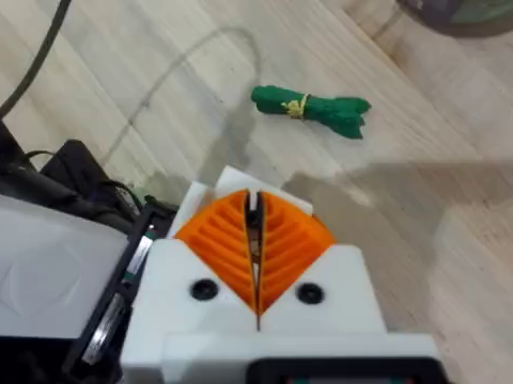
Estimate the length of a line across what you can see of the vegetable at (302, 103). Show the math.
Physical size ≈ 10.1 cm
Edges: (253, 89), (364, 121)
Size in the image = √((364 − 253)² + (121 − 89)²) = 116 px
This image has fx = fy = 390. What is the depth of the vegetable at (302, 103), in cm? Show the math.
Distance = focal length × physical size / size in the image = 390 × 10.1 / 116 = 34.0 cm
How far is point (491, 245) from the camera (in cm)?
31.8
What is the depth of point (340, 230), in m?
0.355
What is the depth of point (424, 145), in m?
0.331
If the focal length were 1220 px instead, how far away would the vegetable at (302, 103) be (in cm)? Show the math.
Distance = focal length × physical size / size in the image = 1220 × 10.1 / 116 = 106.2 cm
